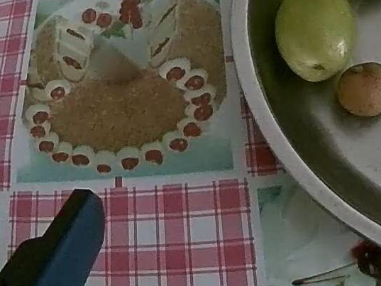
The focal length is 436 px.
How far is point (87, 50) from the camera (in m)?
0.230
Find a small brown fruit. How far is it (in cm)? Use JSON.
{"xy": [364, 89], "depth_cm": 18.8}
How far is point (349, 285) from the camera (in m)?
0.169
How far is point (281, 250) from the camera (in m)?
0.179
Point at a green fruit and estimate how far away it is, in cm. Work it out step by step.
Position in the image: (314, 31)
Opposite edges: (275, 32), (356, 32)
Span in pixels = 356 - 275 = 81 px
Real span: about 3.7 cm
Distance = focal length * real span / span in pixels = 436 * 3.7 / 81 = 19.9 cm
